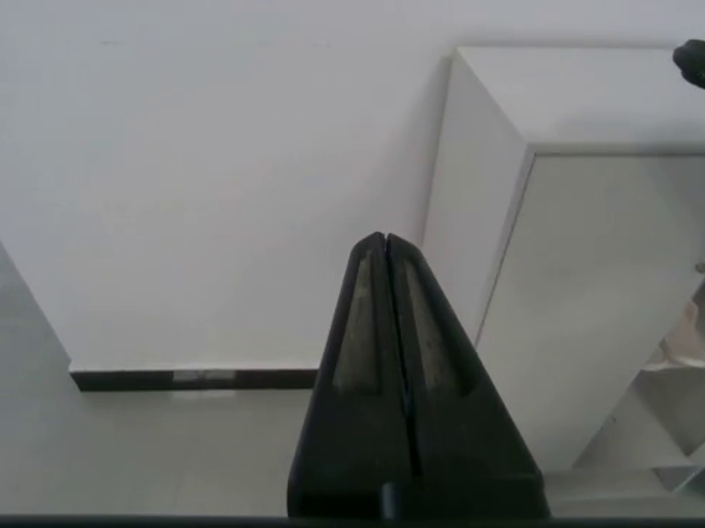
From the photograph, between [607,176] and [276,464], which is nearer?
[607,176]

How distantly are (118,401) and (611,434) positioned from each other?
1080 mm

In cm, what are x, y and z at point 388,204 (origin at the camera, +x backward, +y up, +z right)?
(-81.8, 10.1, 6.1)

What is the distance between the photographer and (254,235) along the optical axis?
0.837 meters

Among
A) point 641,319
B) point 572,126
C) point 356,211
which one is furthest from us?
point 356,211

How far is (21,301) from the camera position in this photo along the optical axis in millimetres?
1268

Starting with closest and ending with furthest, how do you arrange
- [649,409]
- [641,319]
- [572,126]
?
1. [572,126]
2. [641,319]
3. [649,409]

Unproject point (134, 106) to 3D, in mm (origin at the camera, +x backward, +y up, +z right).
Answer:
(-663, 219, -303)

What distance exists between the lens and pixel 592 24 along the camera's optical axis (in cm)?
64.1

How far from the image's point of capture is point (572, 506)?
3.282 feet

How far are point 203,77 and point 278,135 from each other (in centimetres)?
12.9

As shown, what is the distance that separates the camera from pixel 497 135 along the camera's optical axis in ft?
1.664

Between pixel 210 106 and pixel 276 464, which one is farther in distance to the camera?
pixel 276 464

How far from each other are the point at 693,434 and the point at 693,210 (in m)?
0.641

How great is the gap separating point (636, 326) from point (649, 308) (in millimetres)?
35

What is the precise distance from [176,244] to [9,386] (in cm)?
65.1

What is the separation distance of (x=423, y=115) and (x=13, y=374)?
1114 mm

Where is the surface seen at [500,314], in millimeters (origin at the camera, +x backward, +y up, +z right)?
(-594, -63, 182)

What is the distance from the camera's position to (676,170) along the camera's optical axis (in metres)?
0.472

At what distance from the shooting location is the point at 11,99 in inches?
25.24

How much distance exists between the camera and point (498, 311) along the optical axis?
589 mm

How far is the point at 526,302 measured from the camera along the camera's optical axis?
58.3 centimetres

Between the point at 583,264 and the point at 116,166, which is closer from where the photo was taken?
the point at 583,264
